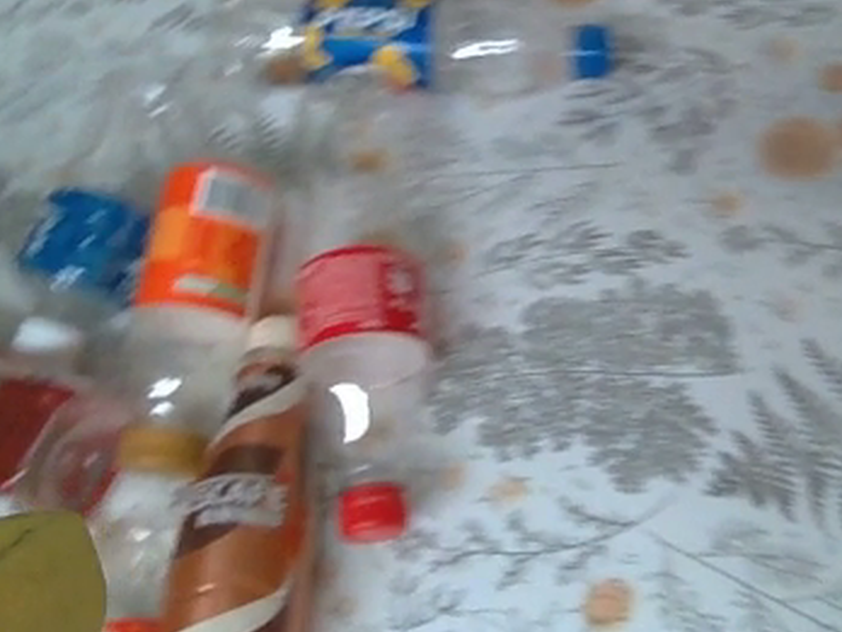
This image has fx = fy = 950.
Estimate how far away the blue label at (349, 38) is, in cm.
55.0
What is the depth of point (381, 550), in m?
0.429
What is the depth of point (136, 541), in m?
0.445
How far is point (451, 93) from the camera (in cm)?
55.7
